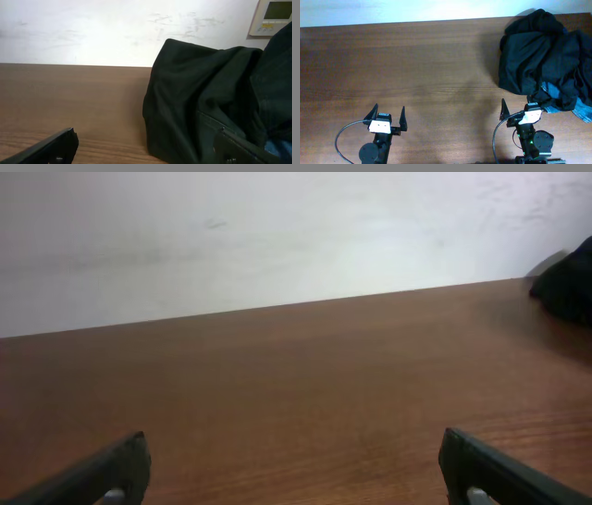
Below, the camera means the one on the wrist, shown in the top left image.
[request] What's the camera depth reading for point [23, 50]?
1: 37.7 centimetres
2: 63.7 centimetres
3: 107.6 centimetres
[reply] 2: 63.7 centimetres
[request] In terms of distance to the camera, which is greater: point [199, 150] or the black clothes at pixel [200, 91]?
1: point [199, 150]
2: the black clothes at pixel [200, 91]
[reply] 2: the black clothes at pixel [200, 91]
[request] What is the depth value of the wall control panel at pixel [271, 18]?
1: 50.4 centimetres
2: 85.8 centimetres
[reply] 1: 50.4 centimetres
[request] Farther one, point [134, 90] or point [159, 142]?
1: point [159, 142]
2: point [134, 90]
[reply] 2: point [134, 90]
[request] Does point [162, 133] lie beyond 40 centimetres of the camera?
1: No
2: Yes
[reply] 1: No
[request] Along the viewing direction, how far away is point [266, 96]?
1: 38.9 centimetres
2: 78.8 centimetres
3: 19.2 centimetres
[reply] 3: 19.2 centimetres
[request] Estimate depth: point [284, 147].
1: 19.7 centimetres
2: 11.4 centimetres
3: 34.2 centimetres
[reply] 1: 19.7 centimetres
